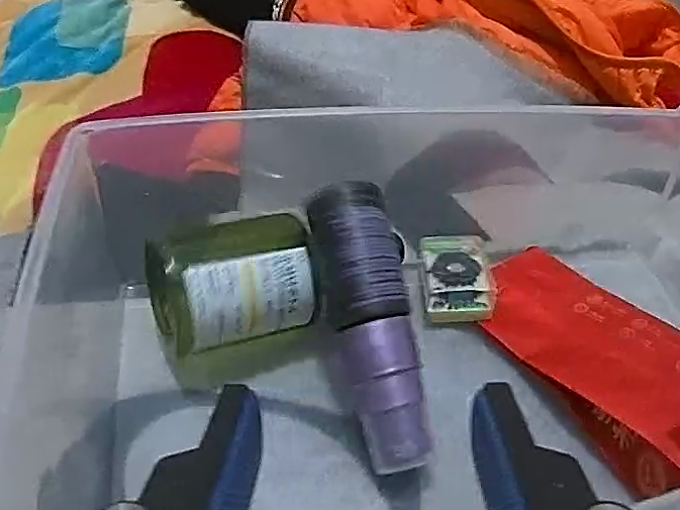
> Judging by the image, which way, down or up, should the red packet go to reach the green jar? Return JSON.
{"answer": "up"}
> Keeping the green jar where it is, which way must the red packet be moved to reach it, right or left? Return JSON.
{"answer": "left"}
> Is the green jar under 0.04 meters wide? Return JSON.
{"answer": false}
